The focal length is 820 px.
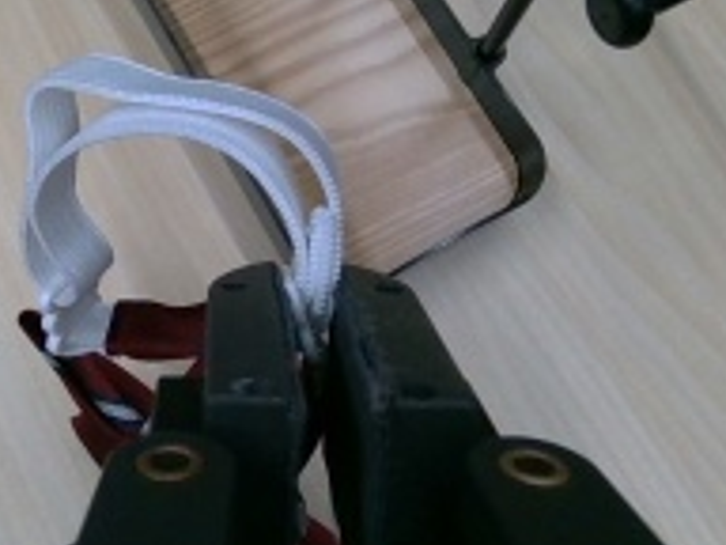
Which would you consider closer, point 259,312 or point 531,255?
point 259,312

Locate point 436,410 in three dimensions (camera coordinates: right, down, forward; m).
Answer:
(0.006, 0.012, 0.075)

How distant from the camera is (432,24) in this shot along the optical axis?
331 millimetres

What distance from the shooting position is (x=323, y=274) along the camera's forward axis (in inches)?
4.27

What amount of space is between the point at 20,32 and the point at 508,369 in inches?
9.22

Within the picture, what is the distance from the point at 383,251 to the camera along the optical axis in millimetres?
314

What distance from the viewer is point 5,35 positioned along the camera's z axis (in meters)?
0.314

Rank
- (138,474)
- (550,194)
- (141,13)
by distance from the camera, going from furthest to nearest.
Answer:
(550,194) > (141,13) > (138,474)

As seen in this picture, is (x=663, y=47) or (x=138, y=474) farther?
(x=663, y=47)

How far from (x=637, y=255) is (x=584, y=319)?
1.34 inches

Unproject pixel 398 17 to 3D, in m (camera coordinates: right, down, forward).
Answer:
(0.013, -0.101, 0.332)

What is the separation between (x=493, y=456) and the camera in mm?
74

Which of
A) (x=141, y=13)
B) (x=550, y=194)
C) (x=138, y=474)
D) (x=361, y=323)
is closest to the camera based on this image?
(x=138, y=474)

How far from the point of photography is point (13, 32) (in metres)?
0.315

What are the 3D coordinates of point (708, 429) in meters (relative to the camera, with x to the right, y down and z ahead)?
(0.127, 0.059, 0.334)

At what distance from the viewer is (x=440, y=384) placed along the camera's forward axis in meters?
0.078

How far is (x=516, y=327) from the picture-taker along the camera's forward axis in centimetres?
32.8

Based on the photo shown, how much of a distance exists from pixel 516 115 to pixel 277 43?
9.4 cm

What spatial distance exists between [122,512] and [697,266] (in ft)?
1.048

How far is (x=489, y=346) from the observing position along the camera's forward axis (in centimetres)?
32.5

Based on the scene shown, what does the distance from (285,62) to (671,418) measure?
199 mm

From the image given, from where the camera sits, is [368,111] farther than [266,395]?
Yes
